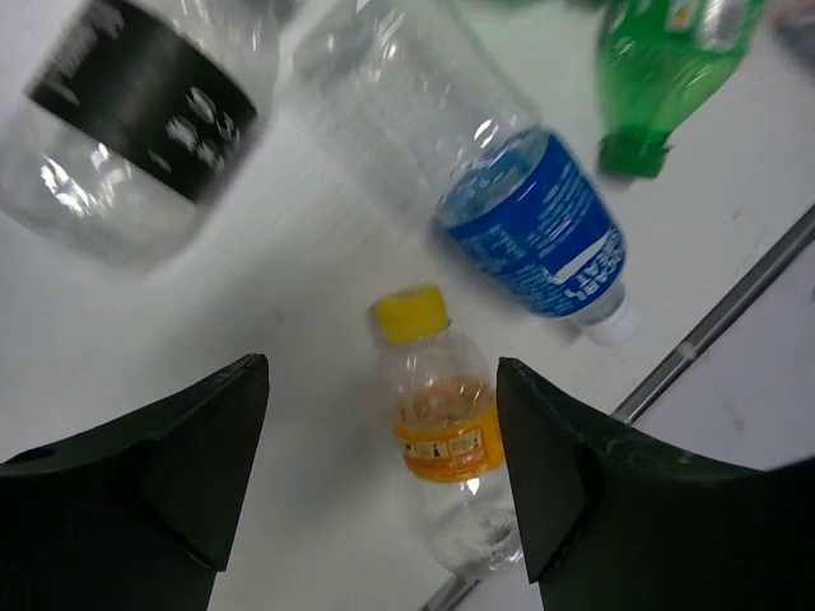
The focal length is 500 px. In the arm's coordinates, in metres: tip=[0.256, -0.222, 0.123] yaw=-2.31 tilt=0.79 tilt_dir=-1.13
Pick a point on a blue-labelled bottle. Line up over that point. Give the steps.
Blue-labelled bottle: at (420, 111)
Spot straight below the gripper: (312, 311)
Error right in the image ≈ 0.053 m
Error up in the image ≈ 0.096 m
Image right, in the arm's axes = (cos(yaw), sin(yaw)) = (cos(-2.31), sin(-2.31)) = (-0.674, -0.739)
Image up, in the arm's axes = (-sin(yaw), cos(yaw)) = (0.739, -0.674)
Move = error right * image right + error up * image up = 0.053 * (-0.674, -0.739) + 0.096 * (0.739, -0.674) = (0.035, -0.104) m
Goal = tip + move = (0.256, -0.222) + (0.035, -0.104) = (0.291, -0.326) m
Length of the move = sqrt(0.035^2 + (-0.104)^2) = 0.110 m
Lined up already (within 0.02 m)? 0.110 >= 0.02, so no
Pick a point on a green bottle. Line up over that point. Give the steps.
Green bottle: at (669, 51)
Spot straight below the gripper: (312, 311)
Error right in the image ≈ 0.162 m
Error up in the image ≈ 0.123 m
Image right, in the arm's axes = (cos(yaw), sin(yaw)) = (cos(-2.31), sin(-2.31)) = (-0.674, -0.739)
Image up, in the arm's axes = (-sin(yaw), cos(yaw)) = (0.739, -0.674)
Move = error right * image right + error up * image up = 0.162 * (-0.674, -0.739) + 0.123 * (0.739, -0.674) = (-0.018, -0.203) m
Goal = tip + move = (0.256, -0.222) + (-0.018, -0.203) = (0.238, -0.425) m
Length of the move = sqrt((-0.018)^2 + (-0.203)^2) = 0.204 m
Lined up already (within 0.02 m)? 0.204 >= 0.02, so no
